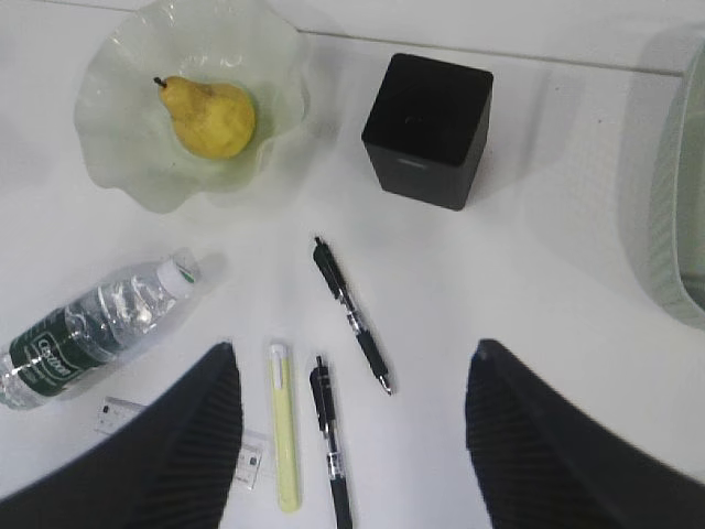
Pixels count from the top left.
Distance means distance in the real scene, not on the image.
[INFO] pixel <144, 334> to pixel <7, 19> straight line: 16.9 inches.
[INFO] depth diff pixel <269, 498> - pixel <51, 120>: -5.8 inches.
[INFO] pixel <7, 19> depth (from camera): 24.8 inches.
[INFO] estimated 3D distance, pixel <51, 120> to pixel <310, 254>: 13.0 inches.
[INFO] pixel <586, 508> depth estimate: 2.5 inches.
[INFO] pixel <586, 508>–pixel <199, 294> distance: 18.0 inches.
